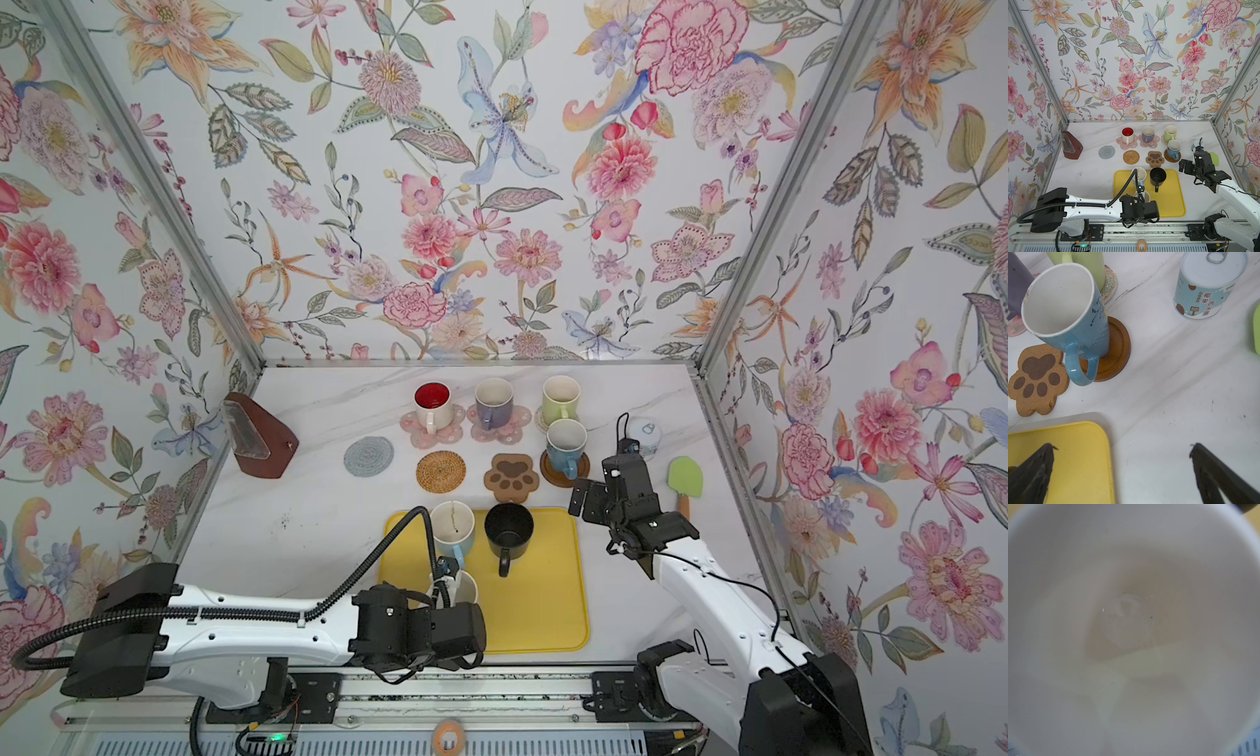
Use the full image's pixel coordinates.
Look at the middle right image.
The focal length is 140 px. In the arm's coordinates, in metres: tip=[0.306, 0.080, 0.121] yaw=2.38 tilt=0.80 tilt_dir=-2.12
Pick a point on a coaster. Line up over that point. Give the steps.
Coaster: pixel (1119, 350)
Spot straight below the gripper: (1135, 435)
Error right in the picture ≈ -0.021 m
Error up in the picture ≈ 0.118 m
Picture right, in the arm's axes = (cos(yaw), sin(yaw)) = (cos(2.38), sin(2.38)) = (-0.724, 0.690)
Picture up, in the arm's axes = (-sin(yaw), cos(yaw)) = (-0.690, -0.724)
Move = error right × picture right + error up × picture up = -0.021 × (-0.724, 0.690) + 0.118 × (-0.690, -0.724) = (-0.066, -0.100) m
Target = tip + move = (0.306, 0.080) + (-0.066, -0.100) = (0.240, -0.020) m
Distance to move = √((-0.066)² + (-0.100)²) = 0.120 m
Lined up already (within 0.02 m)? 0.120 ≥ 0.02, so no
